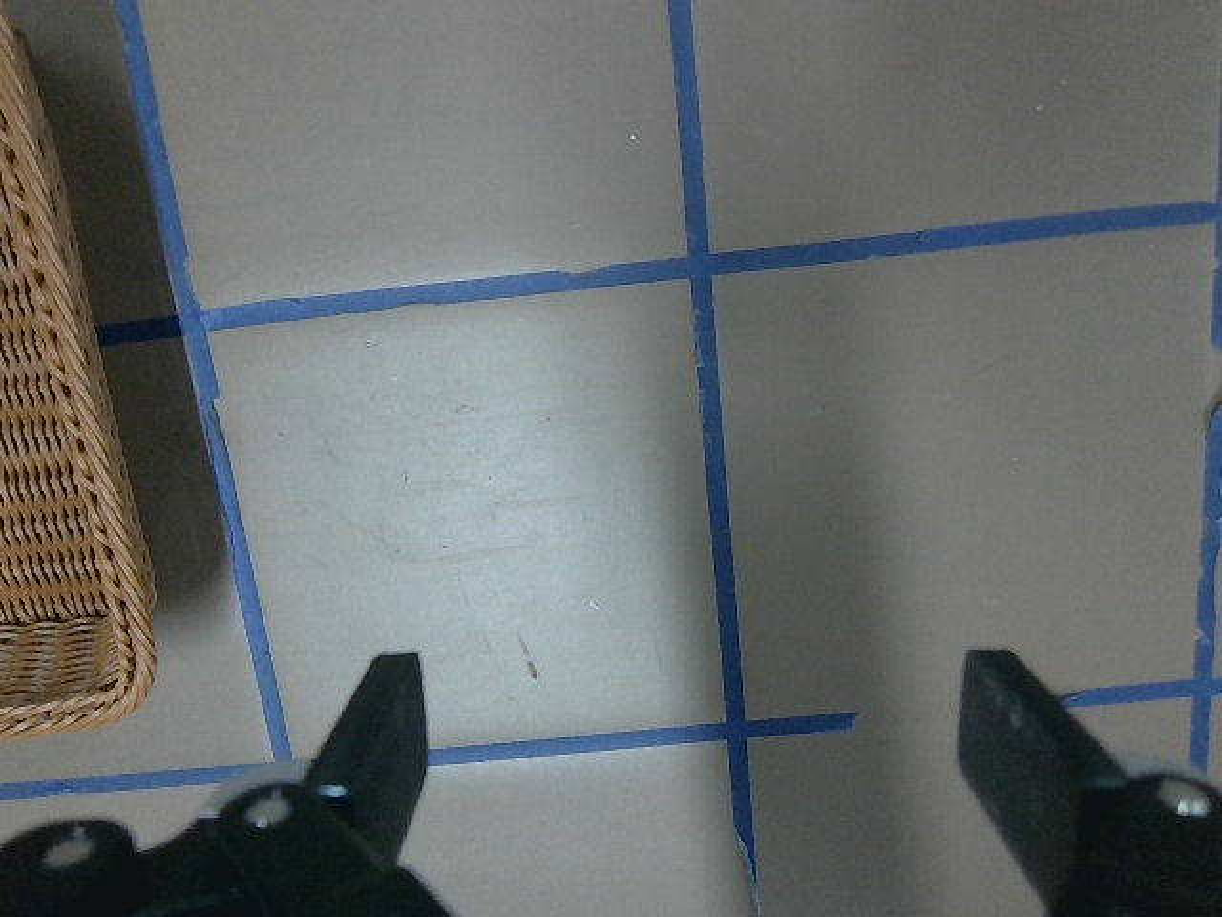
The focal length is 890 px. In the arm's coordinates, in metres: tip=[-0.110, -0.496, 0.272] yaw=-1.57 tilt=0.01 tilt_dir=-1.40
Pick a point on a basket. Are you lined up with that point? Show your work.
Basket: at (79, 658)
Spot straight below the gripper: (660, 419)
Error right in the picture ~ -0.273 m
Error up in the picture ~ -0.101 m
Picture right, in the arm's axes = (cos(yaw), sin(yaw)) = (cos(-1.57), sin(-1.57)) = (0.001, -1.000)
Picture up, in the arm's axes = (-sin(yaw), cos(yaw)) = (1.000, 0.001)
Move = error right * picture right + error up * picture up = -0.273 * (0.001, -1.000) + (-0.101) * (1.000, 0.001) = (-0.101, 0.273) m
Goal = tip + move = (-0.110, -0.496) + (-0.101, 0.273) = (-0.211, -0.223) m
Length of the move = sqrt((-0.101)**2 + 0.273**2) = 0.291 m
Lined up (within 0.02 m)? 0.291 >= 0.02, so no
